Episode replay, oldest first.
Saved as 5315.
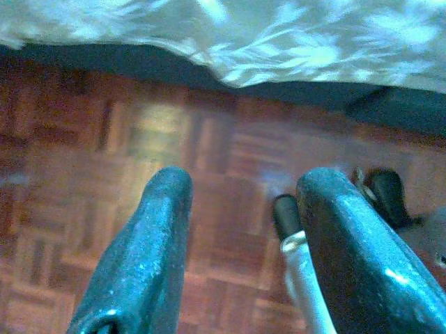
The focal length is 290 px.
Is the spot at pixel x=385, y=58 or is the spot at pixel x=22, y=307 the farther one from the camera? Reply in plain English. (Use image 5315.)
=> Of the pair the spot at pixel x=385, y=58 and the spot at pixel x=22, y=307, the one farther out is the spot at pixel x=22, y=307.
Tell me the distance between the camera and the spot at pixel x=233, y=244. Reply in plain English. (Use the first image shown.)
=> Seen from the camera, the spot at pixel x=233, y=244 lies at a depth of 0.694 metres.
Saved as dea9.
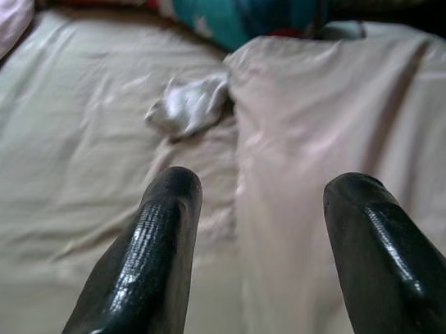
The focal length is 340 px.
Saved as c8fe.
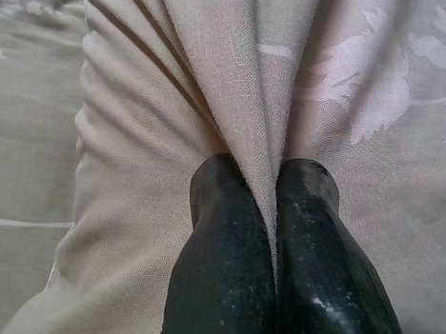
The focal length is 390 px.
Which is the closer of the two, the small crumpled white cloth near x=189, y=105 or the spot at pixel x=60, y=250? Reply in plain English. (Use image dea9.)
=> The small crumpled white cloth near x=189, y=105 and the spot at pixel x=60, y=250 differ in depth, and the closer of them is the spot at pixel x=60, y=250.
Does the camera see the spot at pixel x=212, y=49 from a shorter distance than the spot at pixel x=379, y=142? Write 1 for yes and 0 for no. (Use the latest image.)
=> 1
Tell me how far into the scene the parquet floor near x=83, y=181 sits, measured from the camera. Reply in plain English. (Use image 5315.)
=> Looking through the camera, the parquet floor near x=83, y=181 is about 0.723 metres away.
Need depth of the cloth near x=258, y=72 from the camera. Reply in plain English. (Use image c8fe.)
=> The cloth near x=258, y=72 is at a depth of 0.088 metres.
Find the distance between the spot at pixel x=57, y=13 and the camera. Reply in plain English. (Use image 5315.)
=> From where the picture was taken, the spot at pixel x=57, y=13 is about 0.354 metres away.
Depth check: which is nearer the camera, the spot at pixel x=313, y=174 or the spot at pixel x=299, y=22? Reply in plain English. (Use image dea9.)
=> In the comparison between the spot at pixel x=313, y=174 and the spot at pixel x=299, y=22, the closer to the camera is the spot at pixel x=313, y=174.
